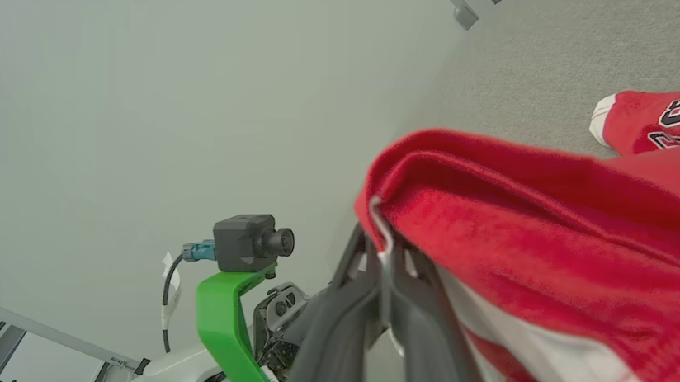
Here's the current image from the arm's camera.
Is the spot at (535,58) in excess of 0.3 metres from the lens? yes
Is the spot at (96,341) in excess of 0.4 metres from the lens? yes
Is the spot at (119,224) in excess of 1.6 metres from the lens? no
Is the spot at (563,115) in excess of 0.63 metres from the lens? no
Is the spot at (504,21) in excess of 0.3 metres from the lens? yes
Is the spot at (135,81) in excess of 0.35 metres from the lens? yes
